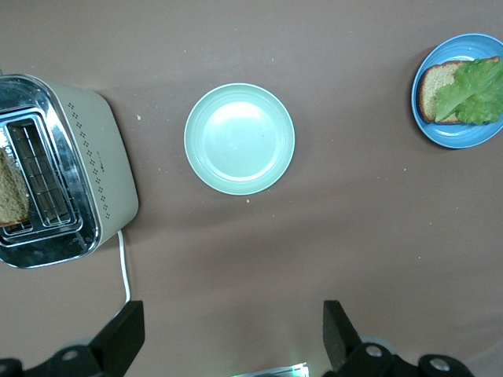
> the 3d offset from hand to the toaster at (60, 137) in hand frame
left: 23.6 cm / up: 11.2 cm / forward: 22.9 cm
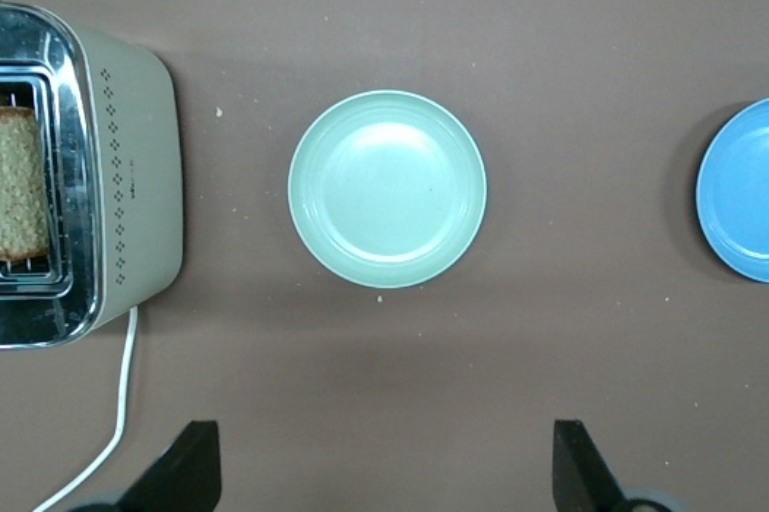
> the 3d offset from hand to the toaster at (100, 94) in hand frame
left: 23.1 cm / up: 13.2 cm / forward: 26.6 cm
